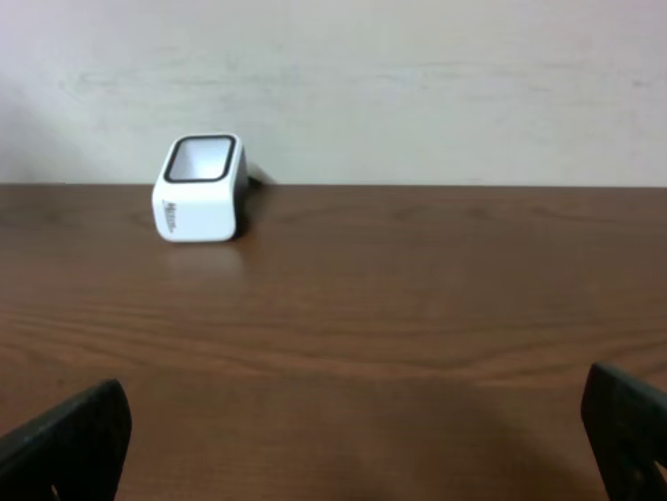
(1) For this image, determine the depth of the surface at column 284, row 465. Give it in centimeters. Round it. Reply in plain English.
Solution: In camera coordinates, the surface at column 284, row 465 has a depth of 27 centimeters.
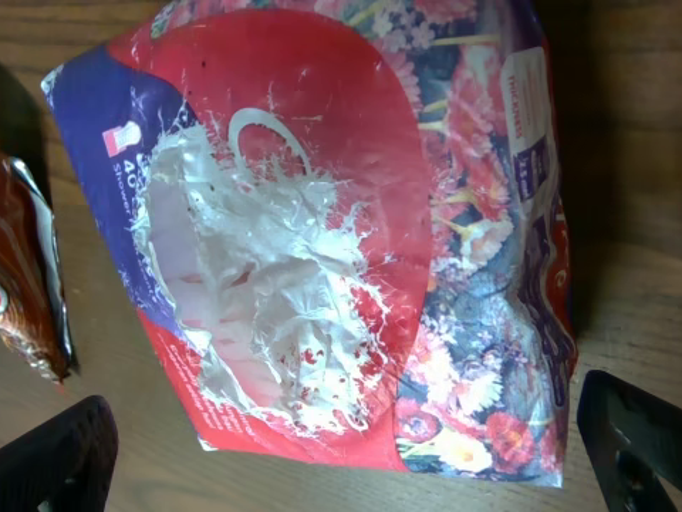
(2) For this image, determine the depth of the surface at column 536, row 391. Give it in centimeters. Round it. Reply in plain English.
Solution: In camera coordinates, the surface at column 536, row 391 has a depth of 9 centimeters.
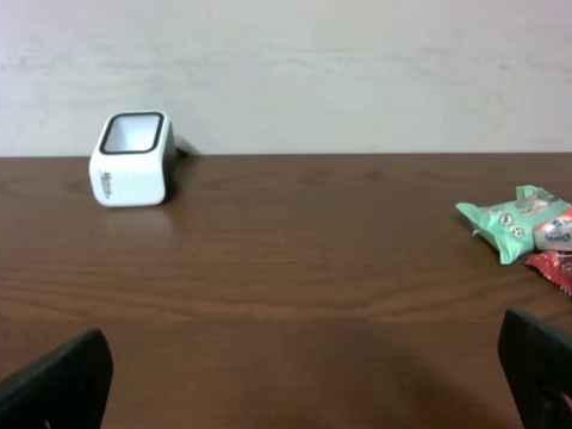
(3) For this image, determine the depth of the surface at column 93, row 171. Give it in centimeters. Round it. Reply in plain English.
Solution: In camera coordinates, the surface at column 93, row 171 has a depth of 45 centimeters.
